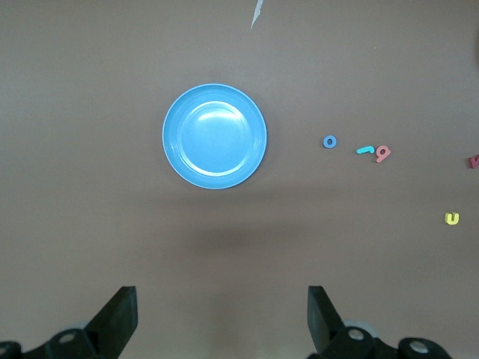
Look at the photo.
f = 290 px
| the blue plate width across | 0.20 m |
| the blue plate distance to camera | 0.57 m |
